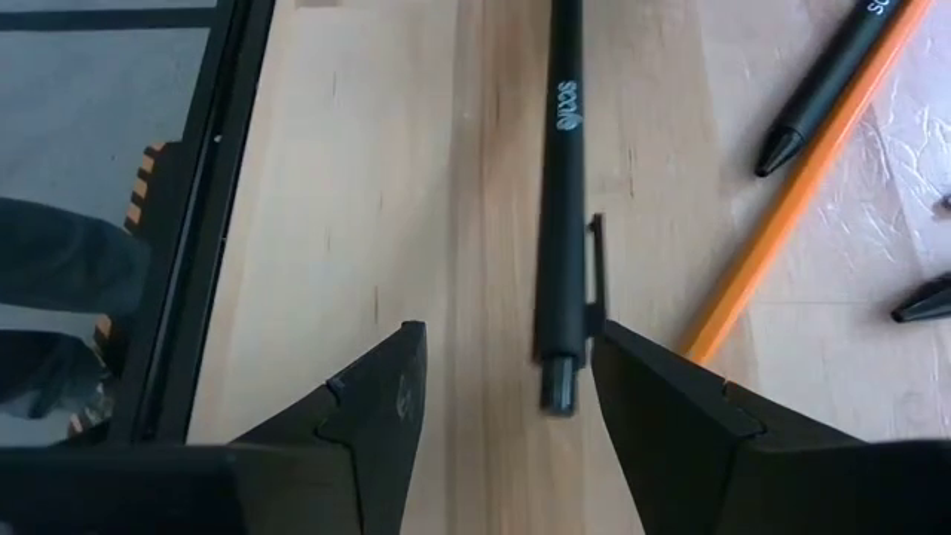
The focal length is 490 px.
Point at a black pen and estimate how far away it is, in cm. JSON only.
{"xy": [820, 89], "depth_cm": 13.5}
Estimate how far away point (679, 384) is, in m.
0.074
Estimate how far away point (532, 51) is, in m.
0.152
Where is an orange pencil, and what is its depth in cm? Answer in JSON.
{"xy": [705, 336], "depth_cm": 11.7}
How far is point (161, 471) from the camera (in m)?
0.035
